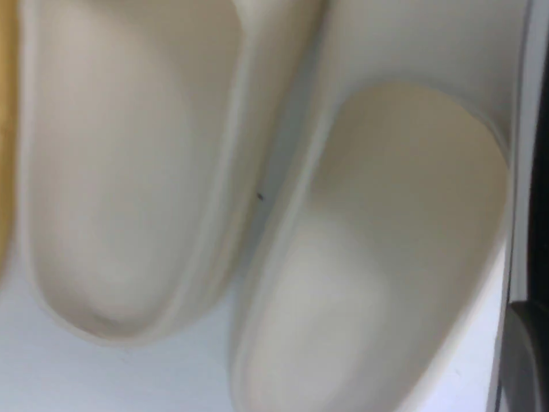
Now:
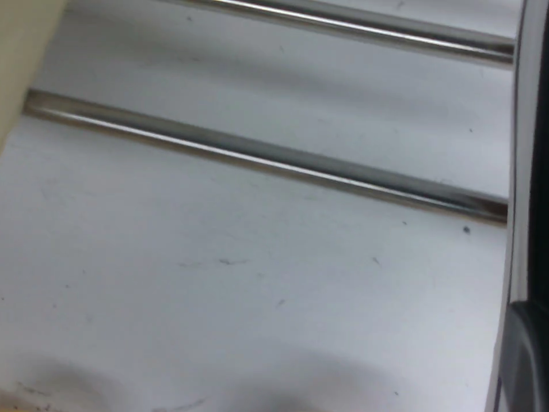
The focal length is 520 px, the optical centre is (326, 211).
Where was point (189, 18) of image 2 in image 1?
out of view
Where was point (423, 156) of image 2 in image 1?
out of view
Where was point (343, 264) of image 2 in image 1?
out of view
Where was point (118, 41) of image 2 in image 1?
out of view
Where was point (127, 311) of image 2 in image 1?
out of view
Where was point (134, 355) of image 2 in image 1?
out of view
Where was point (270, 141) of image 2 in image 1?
out of view
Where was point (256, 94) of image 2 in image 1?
out of view
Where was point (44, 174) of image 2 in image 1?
out of view
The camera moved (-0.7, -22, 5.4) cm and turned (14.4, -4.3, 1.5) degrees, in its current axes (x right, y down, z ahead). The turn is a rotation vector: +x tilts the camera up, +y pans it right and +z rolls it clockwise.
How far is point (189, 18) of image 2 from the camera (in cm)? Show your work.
In image 1: out of view, so can't triangulate
Depth by eye ≈ 27.7 cm
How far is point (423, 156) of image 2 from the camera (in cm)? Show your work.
In image 1: out of view, so can't triangulate
Depth by eye ≈ 25.3 cm
